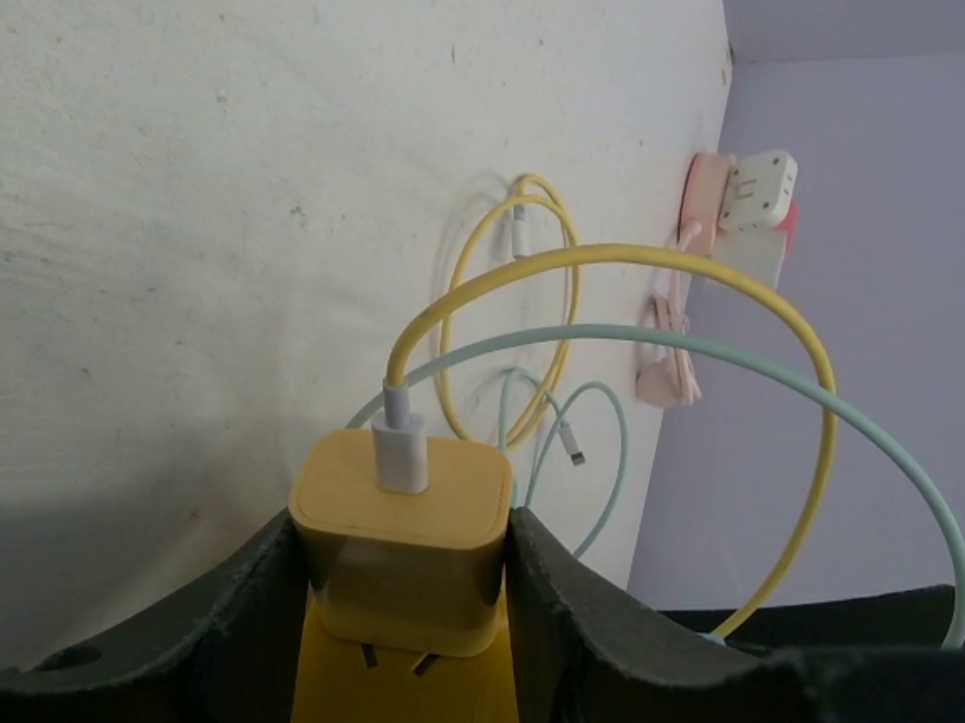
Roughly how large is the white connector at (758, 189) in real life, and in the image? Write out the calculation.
True size ≈ 6.5 cm
Endpoints: (751, 230), (766, 153)
Size in the image = √((766 − 751)² + (230 − 153)²) = 78 px
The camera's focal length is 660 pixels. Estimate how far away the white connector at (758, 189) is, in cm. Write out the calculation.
Depth = focal length × true size ÷ size in the image = 660 × 6.5 ÷ 78 = 55.0 cm
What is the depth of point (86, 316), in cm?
12.0
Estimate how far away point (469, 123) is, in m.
0.226
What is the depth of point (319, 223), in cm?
17.0
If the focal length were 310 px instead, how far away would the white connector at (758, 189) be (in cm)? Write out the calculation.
Depth = focal length × true size ÷ size in the image = 310 × 6.5 ÷ 78 = 25.8 cm
